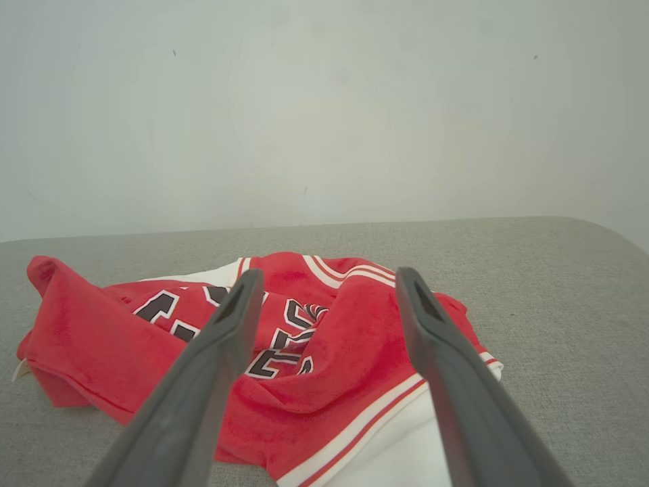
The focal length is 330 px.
Am I right that pixel (126, 159) is closer to the camera than the garment at (328, 352), or not? (yes/no)
Answer:
no
Am I right that pixel (376, 370) is closer to the camera than pixel (30, 40), or not? (yes/no)
Answer:
yes
Am I right that pixel (604, 264) is closer to the camera than pixel (395, 426), or not? (yes/no)
Answer:
no
Am I right that pixel (31, 256) is closer to the camera than pixel (314, 336), or not? (yes/no)
Answer:
no
